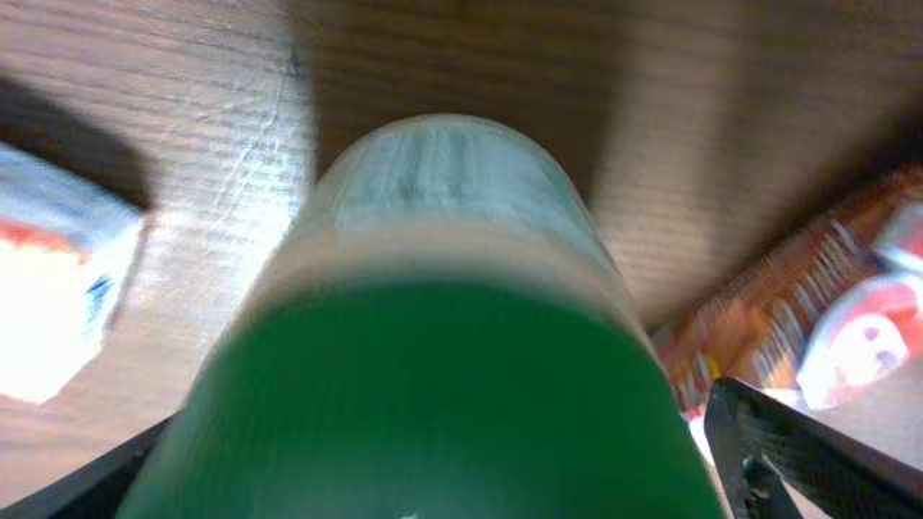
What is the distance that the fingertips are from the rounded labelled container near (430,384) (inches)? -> 1.9 in
